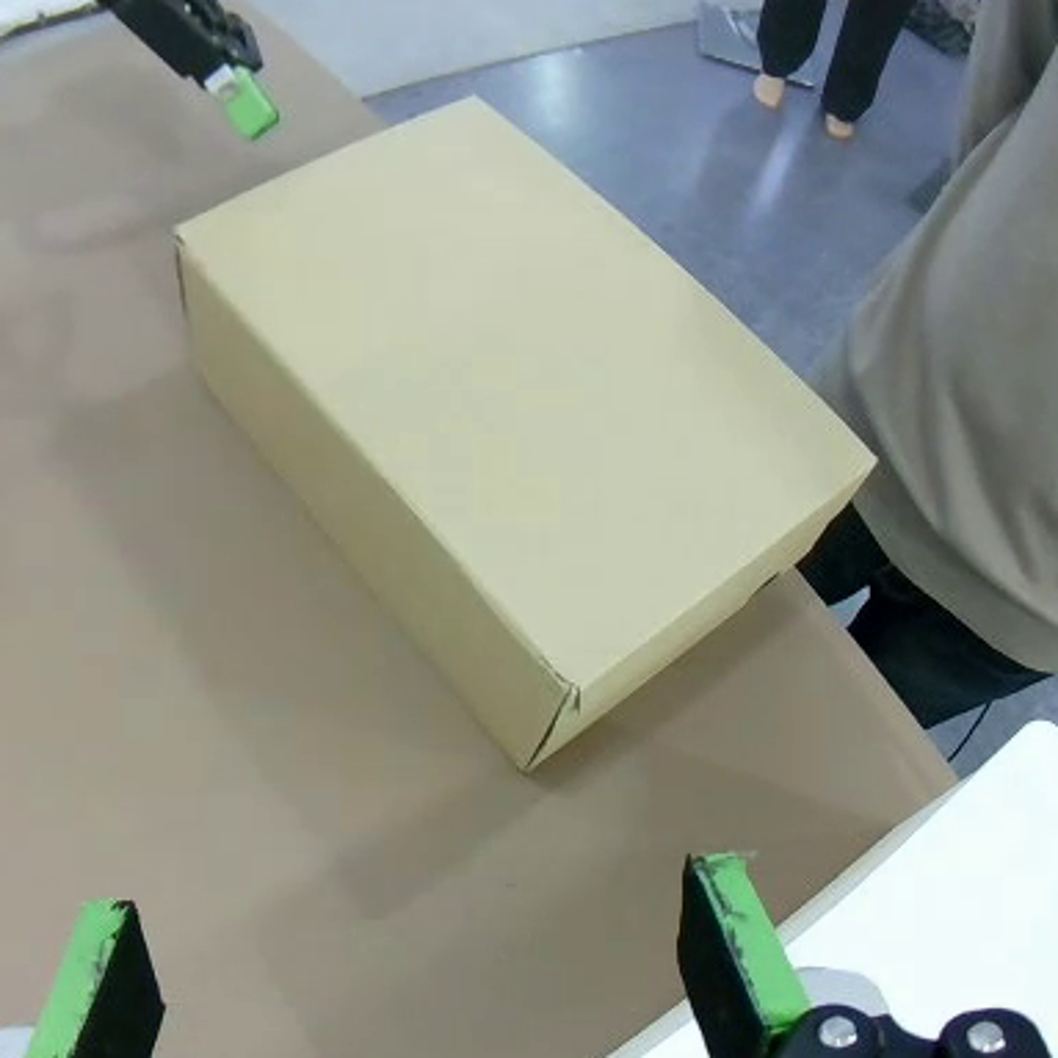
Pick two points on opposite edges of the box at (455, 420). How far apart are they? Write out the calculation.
Actual span ~ 24.5 cm
Edge pixels: (323, 529), (660, 252)
Span in pixels = sqrt((660 - 323)**2 + (529 - 252)**2) = 436 px
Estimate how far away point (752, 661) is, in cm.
55.6
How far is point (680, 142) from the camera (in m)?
2.188
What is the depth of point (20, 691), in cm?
51.6
